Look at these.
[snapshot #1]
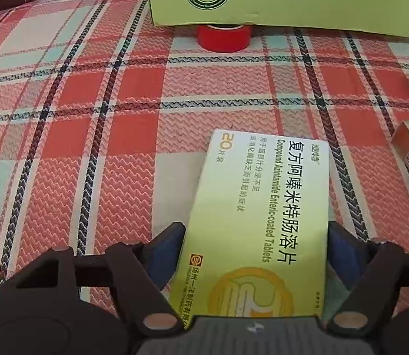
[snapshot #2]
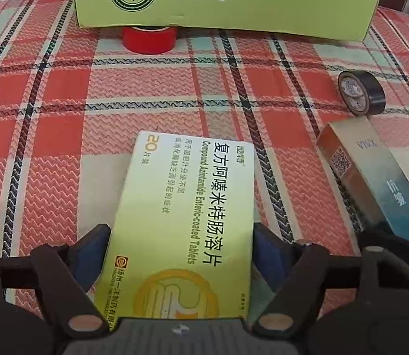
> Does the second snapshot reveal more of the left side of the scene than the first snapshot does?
No
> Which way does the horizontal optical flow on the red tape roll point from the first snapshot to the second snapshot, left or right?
Left
